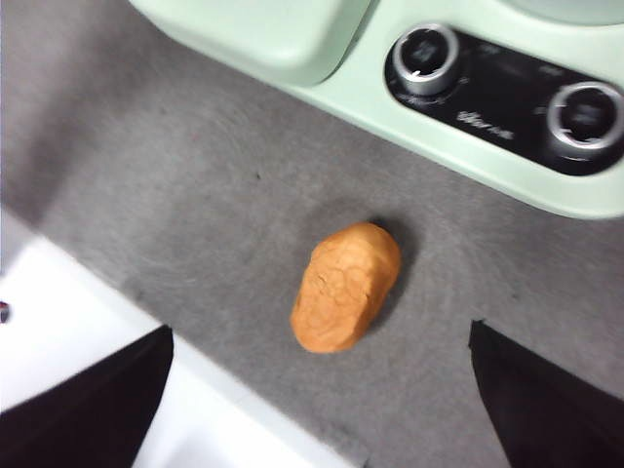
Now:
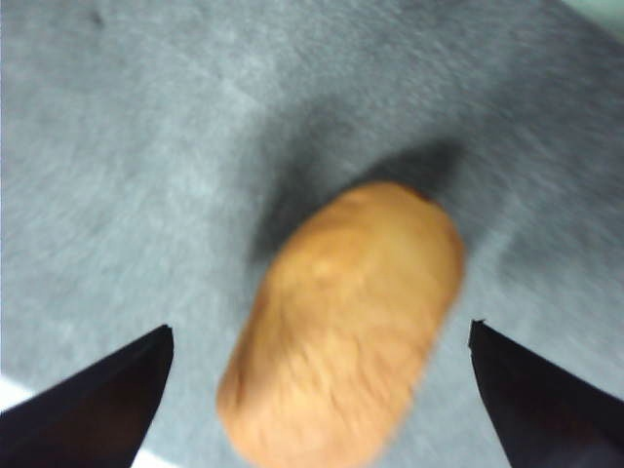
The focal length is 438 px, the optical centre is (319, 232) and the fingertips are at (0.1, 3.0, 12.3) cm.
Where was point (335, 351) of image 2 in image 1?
[336, 278]
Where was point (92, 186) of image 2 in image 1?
[247, 241]
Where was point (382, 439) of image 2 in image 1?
[356, 318]
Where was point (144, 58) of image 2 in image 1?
[274, 188]
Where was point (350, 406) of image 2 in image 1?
[342, 303]
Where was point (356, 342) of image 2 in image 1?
[343, 273]
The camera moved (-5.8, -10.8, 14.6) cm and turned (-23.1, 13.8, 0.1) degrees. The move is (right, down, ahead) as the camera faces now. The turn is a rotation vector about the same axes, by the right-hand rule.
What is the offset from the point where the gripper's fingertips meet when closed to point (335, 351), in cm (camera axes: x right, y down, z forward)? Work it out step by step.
Same point in image 1: (336, 278)
Lens distortion: small
Corrected for the turn = (336, 278) rotated by (23.1, -13.8, -0.1) degrees = (226, 95)
Disparity in y = 95 - 351 = -256 px
Pixels from centre = 95 - 232 = -137 px
Depth = (focal length · move down - pixels from centre · move ahead) / disparity = (438 · (-10.8) - (-137) · 14.6) / (-256) = (-4730.4 - (-2000.2)) / (-256) = -2730.2 / (-256) = 10.7 cm
Right of the camera = (x - centre x) · depth / focal length = (335 - 319) · 10.7 / 438 = 0.4 cm
Down from the camera = (y - centre y) · depth / focal length = (351 - 232) · 10.7 / 438 = 2.9 cm
From the fingertips = (right, down, depth) - fingertips = (0.4, 2.9, 10.7) - (0.1, 3.0, 12.3) = (0.3, -0.1, -1.6) cm
Would closing now pinch that exact spot? yes
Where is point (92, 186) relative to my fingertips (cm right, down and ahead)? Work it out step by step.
Same point in image 1: (247, 241)
Lens distortion: small
Corrected for the turn = (247, 241) rotated by (23.1, -13.8, -0.1) degrees = (119, 48)
Disparity in y = 48 - 186 = -138 px
Pixels from centre = 48 - 232 = -184 px
Depth = (focal length · move down - pixels from centre · move ahead) / disparity = (438 · (-10.8) - (-184) · 14.6) / (-138) = (-4730.4 - (-2686.4)) / (-138) = -2044 / (-138) = 14.8 cm
Right of the camera = (x - centre x) · depth / focal length = (92 - 319) · 14.8 / 438 = -7.7 cm
Down from the camera = (y - centre y) · depth / focal length = (186 - 232) · 14.8 / 438 = -1.6 cm
From the fingertips = (right, down, depth) - fingertips = (-7.7, -1.6, 14.8) - (0.1, 3.0, 12.3) = (-7.8, -4.6, 2.5) cm
Would closing now pinch that exact spot? no
